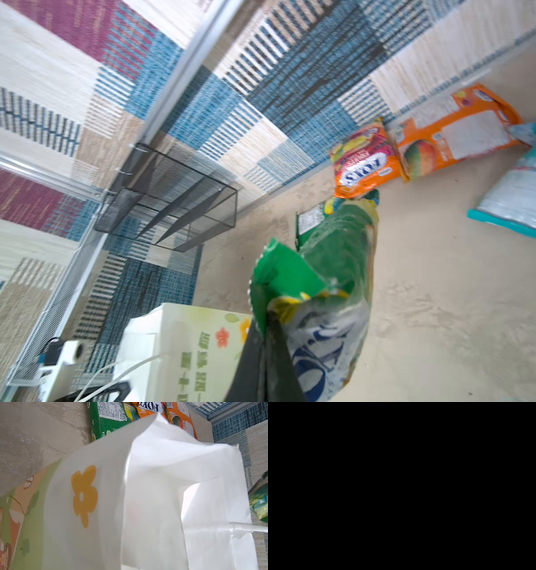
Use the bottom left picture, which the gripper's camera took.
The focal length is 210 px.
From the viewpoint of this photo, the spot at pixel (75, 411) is 42.2 cm away.
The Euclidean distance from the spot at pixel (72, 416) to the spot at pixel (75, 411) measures 1.4 cm.
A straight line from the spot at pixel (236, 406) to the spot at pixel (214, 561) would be 79.4 cm long.
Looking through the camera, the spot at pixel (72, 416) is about 41.5 cm away.
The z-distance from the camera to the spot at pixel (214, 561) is 19.7 cm.
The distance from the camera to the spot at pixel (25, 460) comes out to 32.3 cm.
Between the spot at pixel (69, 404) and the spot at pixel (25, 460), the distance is 15.2 cm.
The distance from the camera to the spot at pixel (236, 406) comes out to 85.6 cm.
